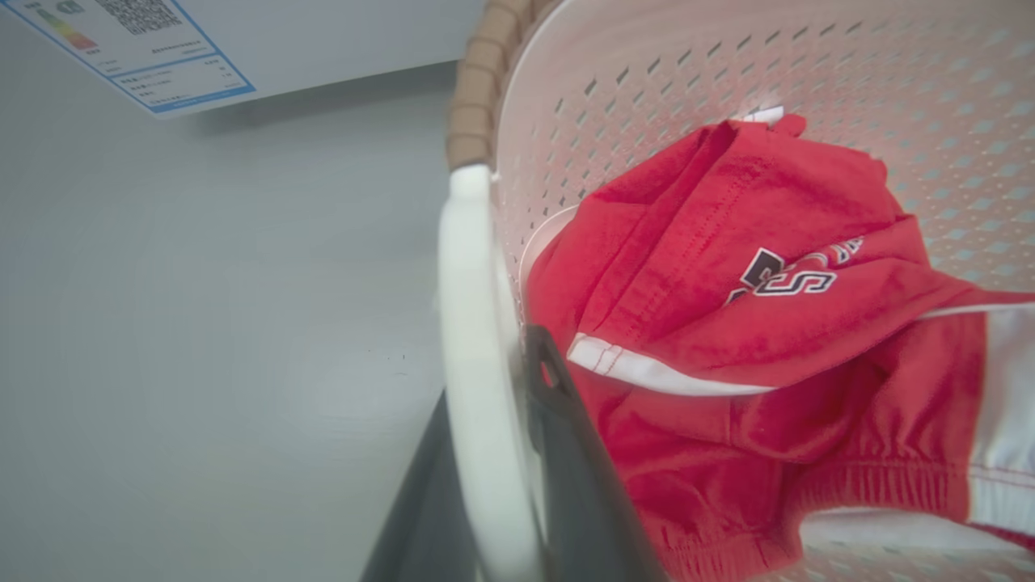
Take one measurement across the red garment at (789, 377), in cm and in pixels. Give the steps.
Physical span ~ 16.8 cm
Edge pixels: (762, 125), (804, 514)
Apparent span = sqrt((804 - 762)**2 + (514 - 125)**2) = 391 px
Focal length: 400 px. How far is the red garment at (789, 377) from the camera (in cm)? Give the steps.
Depth = focal length * physical span / apparent span = 400 * 16.8 / 391 = 17.2 cm
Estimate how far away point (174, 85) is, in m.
0.23
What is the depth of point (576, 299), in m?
0.18
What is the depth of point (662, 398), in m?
0.18
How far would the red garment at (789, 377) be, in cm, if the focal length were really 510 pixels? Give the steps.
Depth = focal length * physical span / apparent span = 510 * 16.8 / 391 = 21.9 cm
